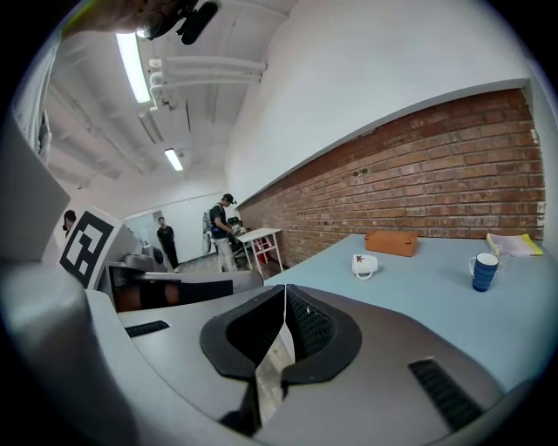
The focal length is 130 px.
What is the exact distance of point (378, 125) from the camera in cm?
53.9

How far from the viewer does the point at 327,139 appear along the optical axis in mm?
775

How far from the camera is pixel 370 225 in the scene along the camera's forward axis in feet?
2.66

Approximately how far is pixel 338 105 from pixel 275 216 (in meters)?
1.65

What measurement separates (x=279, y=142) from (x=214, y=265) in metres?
3.33

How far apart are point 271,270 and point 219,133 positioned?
328.2cm

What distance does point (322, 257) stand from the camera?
710 millimetres

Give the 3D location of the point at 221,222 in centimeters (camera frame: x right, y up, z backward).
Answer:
(-108.0, -1.9, -214.5)

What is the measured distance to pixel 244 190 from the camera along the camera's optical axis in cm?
271.7

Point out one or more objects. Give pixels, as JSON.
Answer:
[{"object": "small white table", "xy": [255, 234]}]

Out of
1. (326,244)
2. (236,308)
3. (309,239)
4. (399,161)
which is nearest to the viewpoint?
(236,308)

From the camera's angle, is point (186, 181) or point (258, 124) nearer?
point (258, 124)

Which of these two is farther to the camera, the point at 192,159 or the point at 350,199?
the point at 192,159

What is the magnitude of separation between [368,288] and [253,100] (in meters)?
2.38

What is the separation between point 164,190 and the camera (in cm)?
351.7

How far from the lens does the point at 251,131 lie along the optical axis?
174.5 centimetres

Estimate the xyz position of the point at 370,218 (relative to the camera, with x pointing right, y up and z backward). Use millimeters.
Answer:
(590, 22, -802)

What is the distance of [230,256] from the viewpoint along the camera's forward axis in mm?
2307
